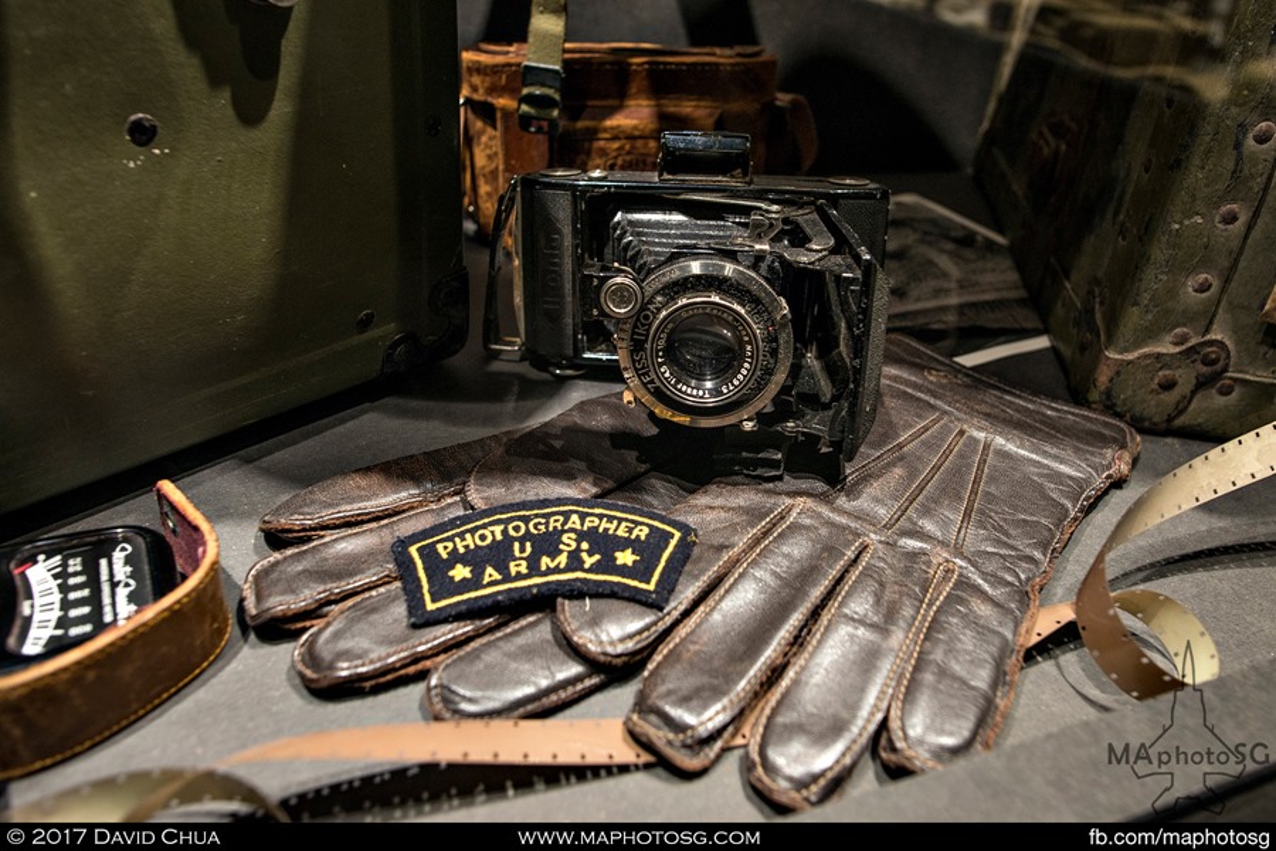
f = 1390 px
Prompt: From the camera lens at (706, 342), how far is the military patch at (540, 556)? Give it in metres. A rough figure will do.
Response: 0.10

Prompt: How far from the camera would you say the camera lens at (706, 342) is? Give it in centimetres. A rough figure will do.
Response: 48

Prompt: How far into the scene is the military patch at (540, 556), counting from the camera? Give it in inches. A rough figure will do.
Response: 17

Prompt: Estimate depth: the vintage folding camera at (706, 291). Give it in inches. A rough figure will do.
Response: 18

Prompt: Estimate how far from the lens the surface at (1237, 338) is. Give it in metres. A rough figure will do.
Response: 0.53

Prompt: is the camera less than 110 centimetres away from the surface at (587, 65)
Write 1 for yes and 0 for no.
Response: 1

